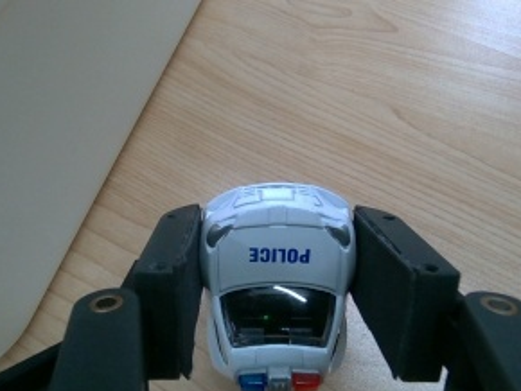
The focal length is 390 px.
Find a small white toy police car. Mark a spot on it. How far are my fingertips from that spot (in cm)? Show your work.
Where the fingertips would meet: pixel (274, 237), depth ≈ 11.2 cm
Small white toy police car: pixel (277, 246), depth ≈ 9.0 cm
Forward = object depth − fingertip depth = 9.0 − 11.2 = -2.2 cm
Right of the fingertips ≈ -0.1 cm
Down from the fingertips ≈ 0.1 cm
Distance = √(forward² + right² + down²) = √((-2.2)² + (-0.1)² + 0.1²) = 2.2 cm
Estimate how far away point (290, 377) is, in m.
0.089
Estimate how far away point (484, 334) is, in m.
0.061
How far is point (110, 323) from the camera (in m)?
0.063
